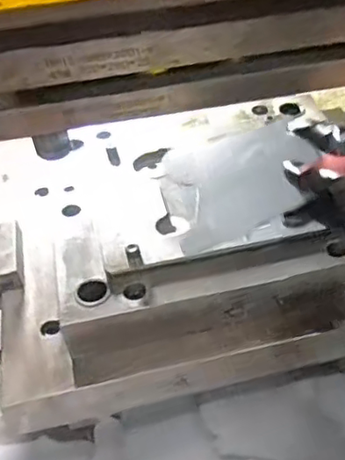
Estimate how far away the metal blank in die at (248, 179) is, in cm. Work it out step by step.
Opposite edges: (164, 199), (317, 152)
Actual size: about 14.2 cm
Size in pixels = sqrt((317 - 164)^2 + (199 - 152)^2) = 160 px
Focal length: about 600 px
Depth = focal length * actual size / size in pixels = 600 * 14.2 / 160 = 53.2 cm
